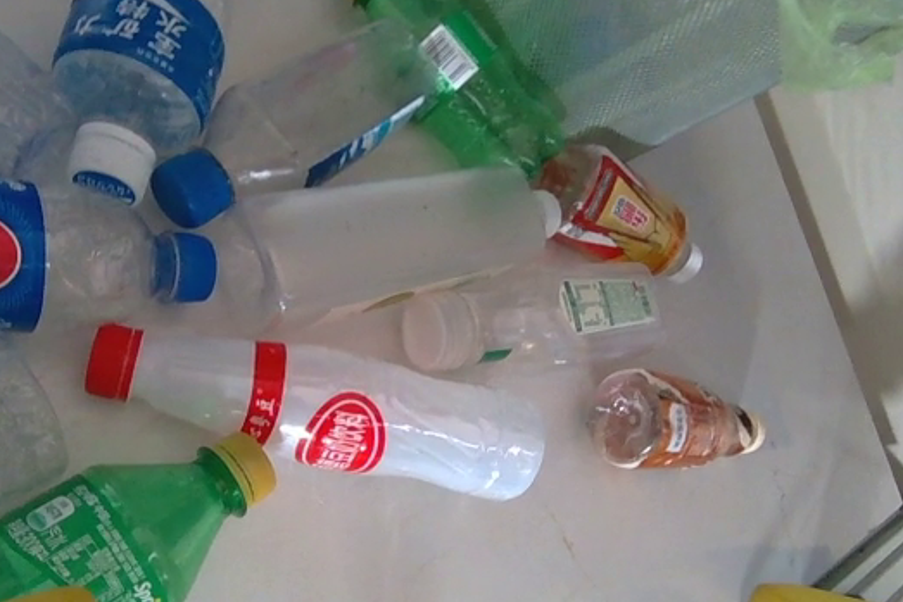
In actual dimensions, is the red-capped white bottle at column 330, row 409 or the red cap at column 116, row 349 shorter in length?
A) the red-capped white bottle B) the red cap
B)
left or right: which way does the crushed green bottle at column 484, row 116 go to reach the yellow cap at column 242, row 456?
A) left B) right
A)
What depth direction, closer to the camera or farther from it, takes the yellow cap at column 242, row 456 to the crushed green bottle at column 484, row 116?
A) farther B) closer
A)
